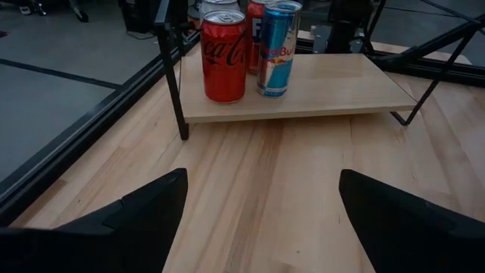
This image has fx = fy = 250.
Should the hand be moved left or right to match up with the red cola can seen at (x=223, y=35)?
Left.
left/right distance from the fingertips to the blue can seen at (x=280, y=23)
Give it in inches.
1.5 inches to the right.
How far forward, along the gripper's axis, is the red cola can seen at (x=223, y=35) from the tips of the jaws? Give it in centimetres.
About 23.9 centimetres.
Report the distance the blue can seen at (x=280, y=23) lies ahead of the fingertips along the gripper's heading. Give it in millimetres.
About 266 millimetres.
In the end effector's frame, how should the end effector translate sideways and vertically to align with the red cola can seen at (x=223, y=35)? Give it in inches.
1.5 inches to the left / 2.9 inches up.
